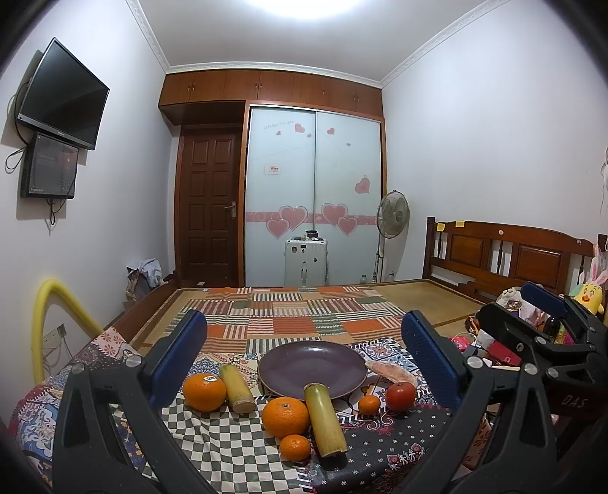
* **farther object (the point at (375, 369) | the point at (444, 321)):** the point at (444, 321)
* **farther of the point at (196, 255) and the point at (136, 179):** the point at (196, 255)
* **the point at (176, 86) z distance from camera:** 1.85 meters
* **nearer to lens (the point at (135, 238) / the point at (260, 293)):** the point at (260, 293)
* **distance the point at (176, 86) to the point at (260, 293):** 2.41 meters
